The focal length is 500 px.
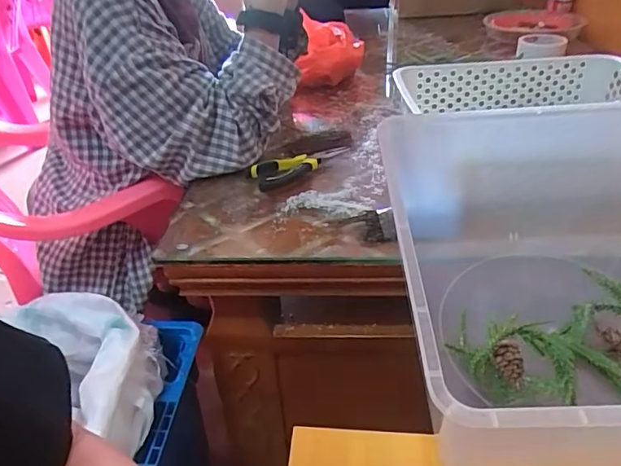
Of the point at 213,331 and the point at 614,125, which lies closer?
the point at 614,125

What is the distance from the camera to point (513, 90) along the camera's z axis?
74.6 cm

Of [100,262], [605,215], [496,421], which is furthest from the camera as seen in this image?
[100,262]

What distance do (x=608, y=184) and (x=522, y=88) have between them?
0.276 m

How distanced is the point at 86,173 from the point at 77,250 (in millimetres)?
131

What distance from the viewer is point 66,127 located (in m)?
0.755

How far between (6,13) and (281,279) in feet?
8.175

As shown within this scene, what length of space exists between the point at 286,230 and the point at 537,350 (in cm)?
30.0

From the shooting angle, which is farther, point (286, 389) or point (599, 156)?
point (286, 389)

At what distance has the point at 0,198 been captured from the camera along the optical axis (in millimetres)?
973

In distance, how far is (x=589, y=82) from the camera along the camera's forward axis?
2.396 ft

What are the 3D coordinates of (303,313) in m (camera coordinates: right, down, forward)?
(-0.010, 0.110, 0.688)

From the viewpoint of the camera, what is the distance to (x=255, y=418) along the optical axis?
0.735 meters

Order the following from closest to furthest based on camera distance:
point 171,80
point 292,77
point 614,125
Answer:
point 614,125 → point 171,80 → point 292,77

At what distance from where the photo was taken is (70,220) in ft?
2.512

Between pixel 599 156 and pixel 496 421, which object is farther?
pixel 599 156

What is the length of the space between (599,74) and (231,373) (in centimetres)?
67.1

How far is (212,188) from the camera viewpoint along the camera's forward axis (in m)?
0.729

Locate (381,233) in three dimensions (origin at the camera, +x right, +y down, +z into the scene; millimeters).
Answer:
(80, 1, 572)

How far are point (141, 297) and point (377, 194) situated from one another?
18.05 inches

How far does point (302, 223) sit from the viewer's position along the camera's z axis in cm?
60.9

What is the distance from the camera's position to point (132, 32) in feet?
2.103

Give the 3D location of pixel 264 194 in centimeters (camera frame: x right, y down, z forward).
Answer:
(-6.2, -5.2, 67.9)
